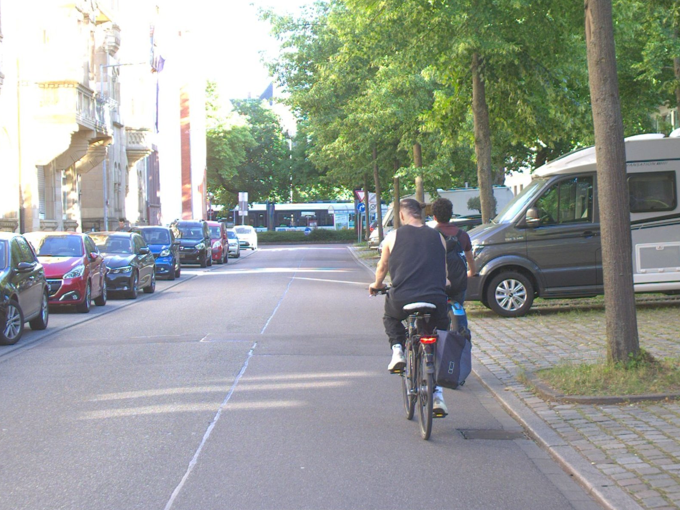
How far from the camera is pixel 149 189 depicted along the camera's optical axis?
61136mm

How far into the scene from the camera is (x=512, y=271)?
22435 millimetres

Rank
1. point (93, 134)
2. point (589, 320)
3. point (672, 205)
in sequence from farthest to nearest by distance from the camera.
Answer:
point (93, 134)
point (672, 205)
point (589, 320)

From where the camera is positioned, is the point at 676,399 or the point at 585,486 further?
the point at 676,399

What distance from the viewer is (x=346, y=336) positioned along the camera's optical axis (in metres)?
19.4

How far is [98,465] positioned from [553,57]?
16676 millimetres

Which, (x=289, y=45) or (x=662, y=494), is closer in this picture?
(x=662, y=494)

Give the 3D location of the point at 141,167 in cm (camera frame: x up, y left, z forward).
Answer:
(353, 802, 5892)

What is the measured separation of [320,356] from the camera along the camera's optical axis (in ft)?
55.5

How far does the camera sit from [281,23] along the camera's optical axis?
3783 cm

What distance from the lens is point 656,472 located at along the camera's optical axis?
29.3ft

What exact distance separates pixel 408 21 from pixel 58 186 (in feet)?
62.7

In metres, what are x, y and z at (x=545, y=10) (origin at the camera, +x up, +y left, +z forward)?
(4.10, -3.46, 24.63)

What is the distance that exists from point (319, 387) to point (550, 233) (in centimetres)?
888

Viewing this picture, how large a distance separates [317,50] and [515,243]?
16.4 m

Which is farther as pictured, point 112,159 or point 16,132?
point 112,159

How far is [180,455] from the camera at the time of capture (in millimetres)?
9905

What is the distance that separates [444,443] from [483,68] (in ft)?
52.6

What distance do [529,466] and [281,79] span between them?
29.4m

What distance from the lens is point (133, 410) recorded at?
12.3 meters

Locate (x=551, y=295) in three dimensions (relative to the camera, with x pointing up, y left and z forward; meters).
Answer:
(-0.62, -3.22, 22.29)

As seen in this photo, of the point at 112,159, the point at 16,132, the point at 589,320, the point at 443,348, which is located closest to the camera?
the point at 443,348

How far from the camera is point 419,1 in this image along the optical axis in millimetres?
24585
